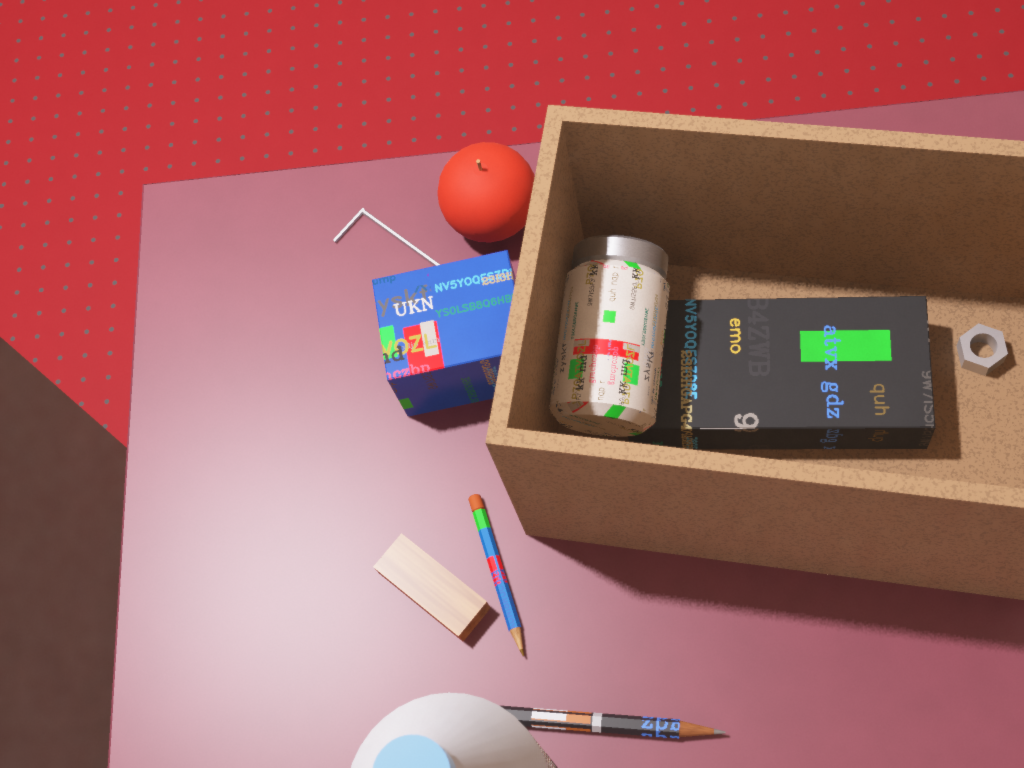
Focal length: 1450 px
Relative to the camera, the block near 432,587 sits at a depth of 87.1 centimetres.
The hex key near 388,230 lies at a distance from the box near 795,374 of about 29.5 centimetres.
Measured point to point, the block near 432,587 and the surface at 602,103 are 96.2 centimetres apart.
In this image, the depth of the pencil near 496,569 is roughly 87.9 centimetres.
